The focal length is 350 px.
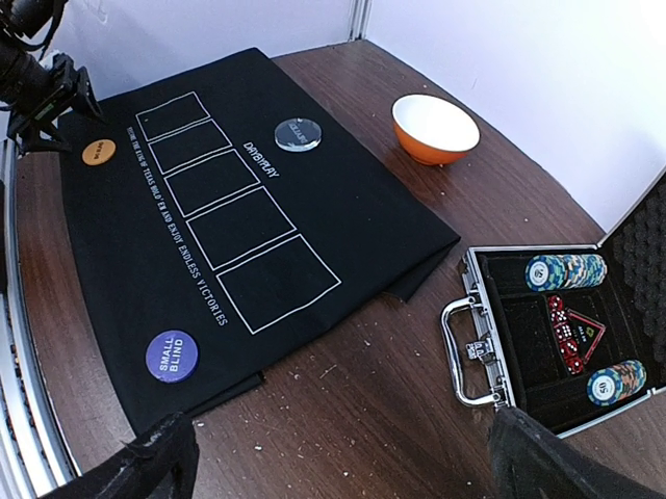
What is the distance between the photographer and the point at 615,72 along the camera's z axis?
13.22 inches

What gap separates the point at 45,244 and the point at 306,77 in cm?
45.9

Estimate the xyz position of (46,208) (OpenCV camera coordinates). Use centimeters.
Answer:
(-36.2, -4.8, 33.4)

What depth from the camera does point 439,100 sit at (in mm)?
450

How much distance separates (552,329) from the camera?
0.319 metres

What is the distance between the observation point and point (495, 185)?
17.76 inches

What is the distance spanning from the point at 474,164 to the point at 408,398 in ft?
1.106

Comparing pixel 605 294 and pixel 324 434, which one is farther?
pixel 605 294

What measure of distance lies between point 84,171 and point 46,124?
0.092 metres

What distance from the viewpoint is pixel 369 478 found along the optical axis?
0.240 meters

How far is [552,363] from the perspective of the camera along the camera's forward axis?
1.002 feet

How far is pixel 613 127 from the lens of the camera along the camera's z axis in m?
0.374

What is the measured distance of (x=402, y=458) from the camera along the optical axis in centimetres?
25.2

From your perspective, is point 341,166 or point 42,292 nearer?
point 42,292

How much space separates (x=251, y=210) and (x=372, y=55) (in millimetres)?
451

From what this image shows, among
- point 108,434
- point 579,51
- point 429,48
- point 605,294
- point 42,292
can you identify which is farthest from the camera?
point 429,48

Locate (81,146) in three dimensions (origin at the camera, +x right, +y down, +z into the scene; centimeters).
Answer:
(-35.3, -14.0, 38.6)
